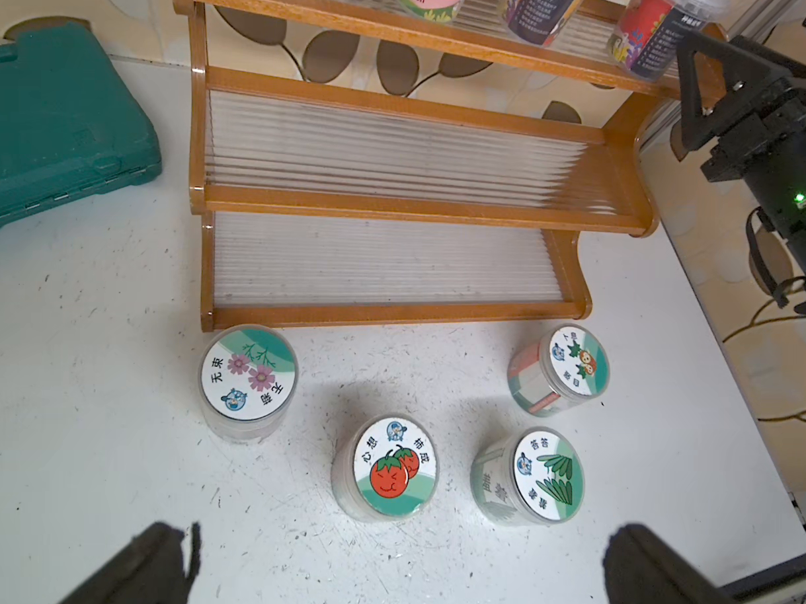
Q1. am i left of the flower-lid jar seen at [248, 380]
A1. no

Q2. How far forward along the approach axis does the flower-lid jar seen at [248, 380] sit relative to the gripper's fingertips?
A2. 24.0 cm

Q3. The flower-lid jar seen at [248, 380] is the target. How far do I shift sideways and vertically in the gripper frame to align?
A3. 12.7 cm left, 14.0 cm down

